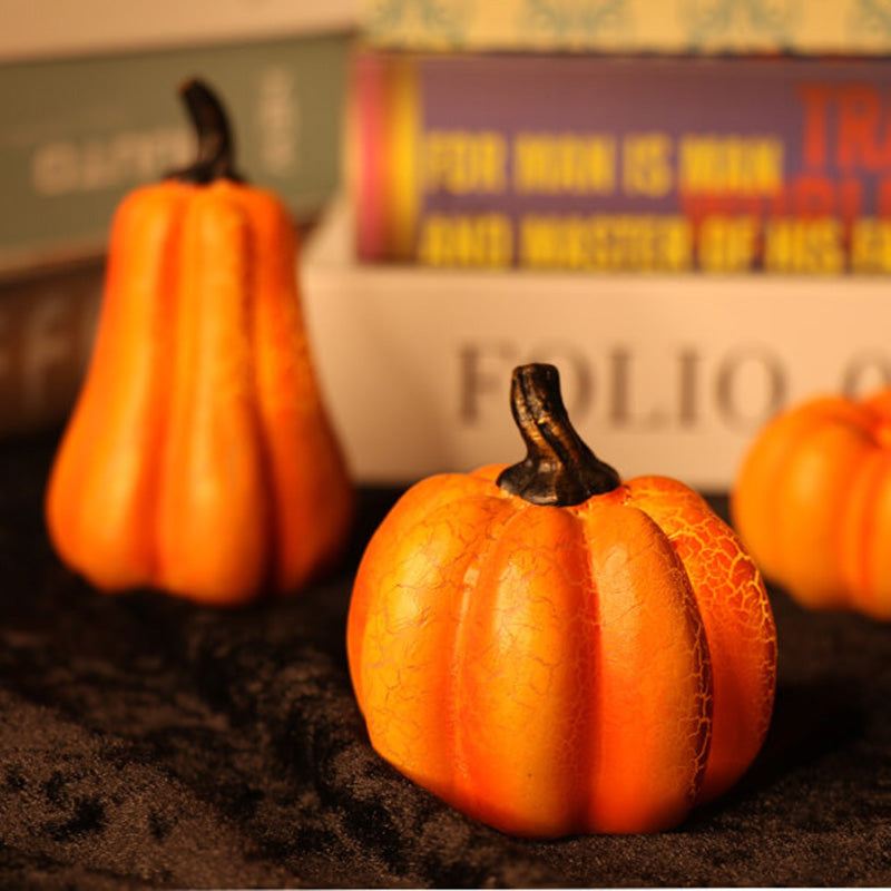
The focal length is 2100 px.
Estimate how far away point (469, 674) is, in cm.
26.3
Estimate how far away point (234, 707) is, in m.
0.31
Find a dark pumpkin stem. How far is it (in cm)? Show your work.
Position in the image: (550, 446)
Edges: (521, 365), (573, 503)
Span in the image = √((573 - 521)² + (503 - 365)²) = 147 px
Real span ≈ 1.9 cm
Distance = focal length · real span / span in the image = 2100 · 1.9 / 147 = 27.1 cm
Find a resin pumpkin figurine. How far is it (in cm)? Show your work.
Position in the image: (202, 398)
Edges: (197, 598), (202, 86)
Span in the image = √((202 - 197)² + (598 - 86)²) = 512 px
Real span ≈ 8.2 cm
Distance = focal length · real span / span in the image = 2100 · 8.2 / 512 = 33.6 cm
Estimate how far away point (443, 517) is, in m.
0.27
